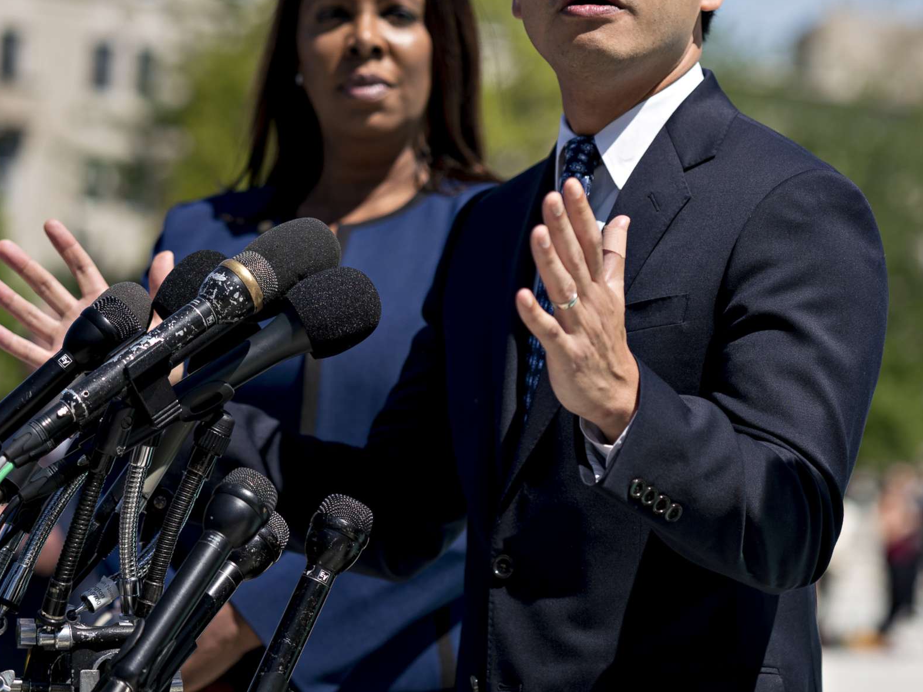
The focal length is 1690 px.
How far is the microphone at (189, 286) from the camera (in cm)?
260.0
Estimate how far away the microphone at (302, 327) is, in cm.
245.1
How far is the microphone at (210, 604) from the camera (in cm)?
227.1
